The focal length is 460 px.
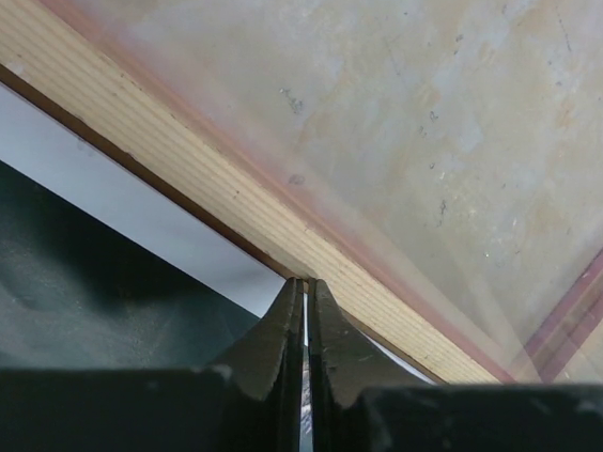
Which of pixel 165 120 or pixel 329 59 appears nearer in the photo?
pixel 165 120

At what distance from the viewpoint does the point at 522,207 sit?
21.1 centimetres

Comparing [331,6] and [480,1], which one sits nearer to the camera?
[331,6]

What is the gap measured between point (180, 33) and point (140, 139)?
0.108ft

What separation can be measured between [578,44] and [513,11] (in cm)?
4.2

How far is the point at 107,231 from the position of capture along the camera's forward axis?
0.127 meters

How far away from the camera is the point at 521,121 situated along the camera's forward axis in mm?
192

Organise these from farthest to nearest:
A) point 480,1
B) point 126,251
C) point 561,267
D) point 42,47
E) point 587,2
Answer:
point 561,267 > point 587,2 > point 480,1 > point 126,251 > point 42,47

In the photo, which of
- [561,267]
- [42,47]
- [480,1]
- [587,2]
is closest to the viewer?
[42,47]

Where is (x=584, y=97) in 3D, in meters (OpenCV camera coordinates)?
(0.126, -0.057, 0.204)

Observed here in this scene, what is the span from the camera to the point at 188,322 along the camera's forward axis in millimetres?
148

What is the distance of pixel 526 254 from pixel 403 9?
135mm

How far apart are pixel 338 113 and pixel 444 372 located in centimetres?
11.6

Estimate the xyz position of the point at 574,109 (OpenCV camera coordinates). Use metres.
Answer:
(0.121, -0.052, 0.204)

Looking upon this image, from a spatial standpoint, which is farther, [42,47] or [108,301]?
[108,301]

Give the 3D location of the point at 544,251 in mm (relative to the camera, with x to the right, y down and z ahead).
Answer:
(122, 13, 229)

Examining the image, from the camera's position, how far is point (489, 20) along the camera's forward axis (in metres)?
0.168

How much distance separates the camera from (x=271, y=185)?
0.152 metres

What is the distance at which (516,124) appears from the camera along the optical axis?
0.192m

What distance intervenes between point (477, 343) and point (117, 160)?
192mm

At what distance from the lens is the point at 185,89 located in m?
0.131

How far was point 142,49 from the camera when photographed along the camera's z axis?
0.403ft

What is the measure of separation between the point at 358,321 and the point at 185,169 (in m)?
0.081
